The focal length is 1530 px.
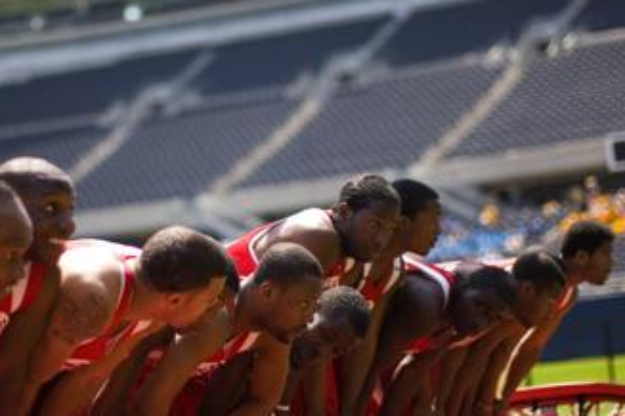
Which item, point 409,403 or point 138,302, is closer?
point 138,302

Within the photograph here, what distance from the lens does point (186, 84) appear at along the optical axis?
4695 centimetres

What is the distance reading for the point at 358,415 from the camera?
6.67m

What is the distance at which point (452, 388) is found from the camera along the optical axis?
7693 mm

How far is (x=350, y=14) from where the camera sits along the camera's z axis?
160 feet

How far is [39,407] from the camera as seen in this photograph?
4.92m

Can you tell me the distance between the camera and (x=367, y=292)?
6778 millimetres

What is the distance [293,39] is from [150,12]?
642cm

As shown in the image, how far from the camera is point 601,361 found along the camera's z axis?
2600 cm

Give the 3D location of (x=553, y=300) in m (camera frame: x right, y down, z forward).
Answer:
(1.23, 0.47, 7.92)

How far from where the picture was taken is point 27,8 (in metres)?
52.9

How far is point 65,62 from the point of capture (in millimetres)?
51693

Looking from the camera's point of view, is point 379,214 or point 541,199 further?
point 541,199

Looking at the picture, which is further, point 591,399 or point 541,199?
point 541,199

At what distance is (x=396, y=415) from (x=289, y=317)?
2046mm

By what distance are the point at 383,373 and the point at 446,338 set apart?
13.7 inches

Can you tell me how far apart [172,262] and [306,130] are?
37367 millimetres

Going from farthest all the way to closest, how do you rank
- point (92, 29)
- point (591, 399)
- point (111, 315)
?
point (92, 29), point (591, 399), point (111, 315)

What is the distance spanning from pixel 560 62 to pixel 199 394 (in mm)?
35929

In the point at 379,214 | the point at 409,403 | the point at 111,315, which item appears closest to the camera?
the point at 111,315

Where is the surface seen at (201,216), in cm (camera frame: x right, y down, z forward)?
(-292, 23, 4011)

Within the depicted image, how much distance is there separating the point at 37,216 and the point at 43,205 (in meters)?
0.04

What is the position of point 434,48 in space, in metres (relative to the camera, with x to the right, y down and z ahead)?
(3.52, -4.60, 44.18)
